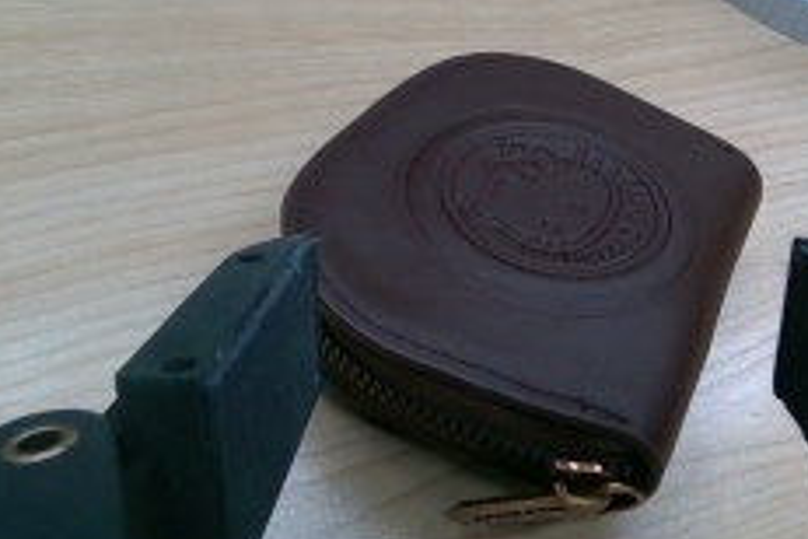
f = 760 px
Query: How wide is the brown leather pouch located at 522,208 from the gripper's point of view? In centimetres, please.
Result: 8.2 cm
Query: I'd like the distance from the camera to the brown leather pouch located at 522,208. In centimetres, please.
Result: 15.5 cm
